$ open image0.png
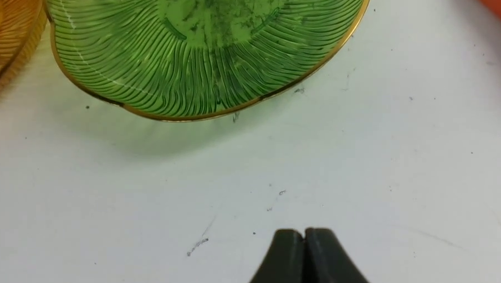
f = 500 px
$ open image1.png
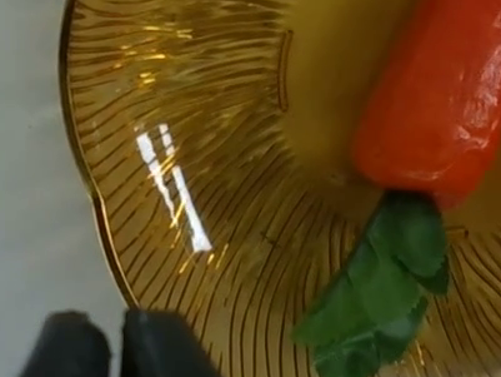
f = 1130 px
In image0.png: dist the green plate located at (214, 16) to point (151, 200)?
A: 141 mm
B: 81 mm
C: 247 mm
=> A
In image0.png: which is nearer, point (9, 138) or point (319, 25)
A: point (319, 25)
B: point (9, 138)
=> A
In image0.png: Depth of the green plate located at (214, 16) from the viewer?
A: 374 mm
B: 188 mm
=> A
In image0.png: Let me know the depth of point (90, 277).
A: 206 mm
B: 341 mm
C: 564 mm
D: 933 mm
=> B
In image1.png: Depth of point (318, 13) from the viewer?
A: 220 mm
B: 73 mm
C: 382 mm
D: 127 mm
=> C
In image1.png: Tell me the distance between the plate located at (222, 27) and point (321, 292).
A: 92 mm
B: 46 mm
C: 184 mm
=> A
